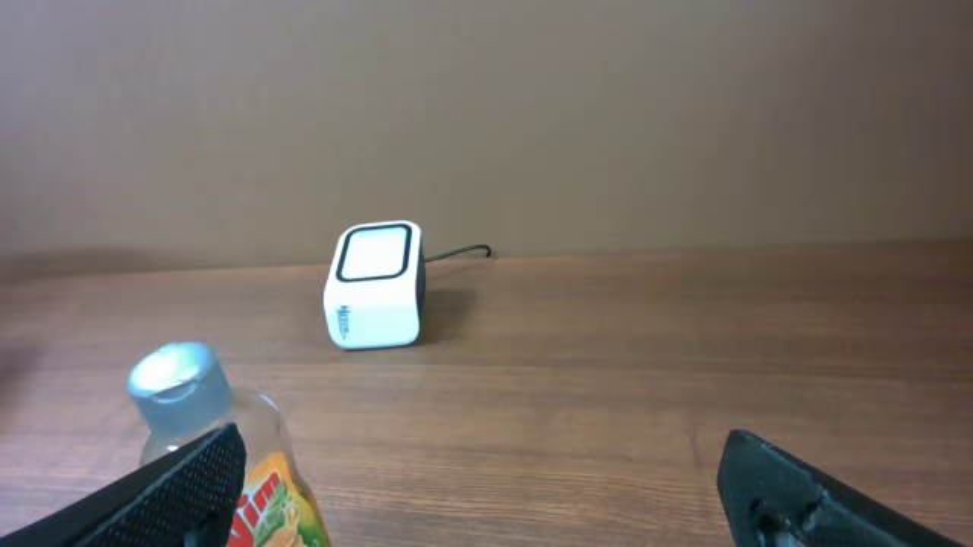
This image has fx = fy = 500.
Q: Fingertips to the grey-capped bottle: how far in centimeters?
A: 13.0
